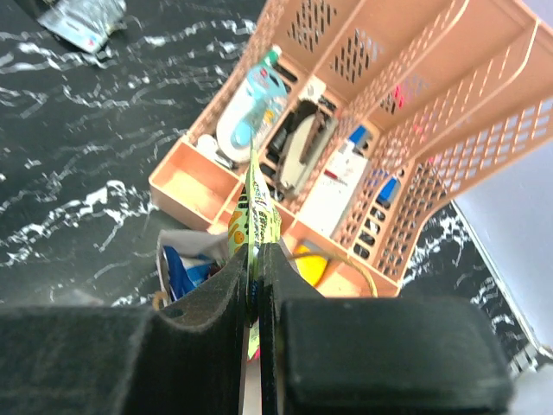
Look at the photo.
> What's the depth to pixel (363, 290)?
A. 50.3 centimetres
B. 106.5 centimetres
A.
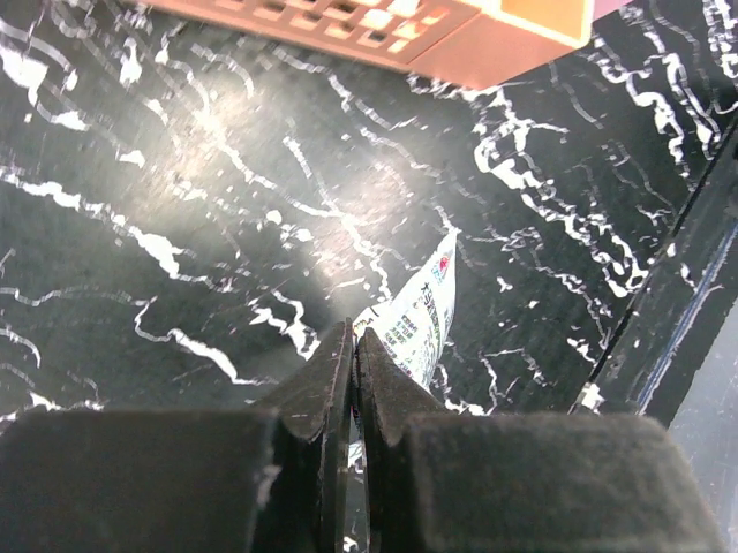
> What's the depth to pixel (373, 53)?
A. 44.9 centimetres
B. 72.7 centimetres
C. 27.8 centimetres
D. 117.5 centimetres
C.
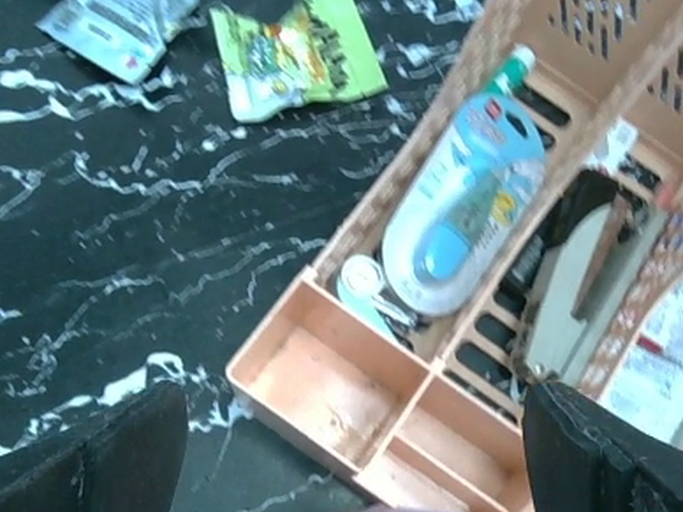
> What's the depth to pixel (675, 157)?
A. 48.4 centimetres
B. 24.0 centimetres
A.
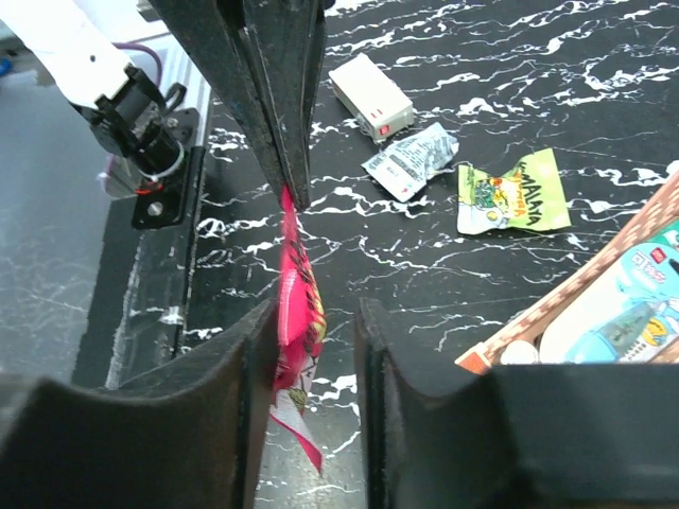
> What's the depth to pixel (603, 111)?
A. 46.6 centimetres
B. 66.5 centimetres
A.
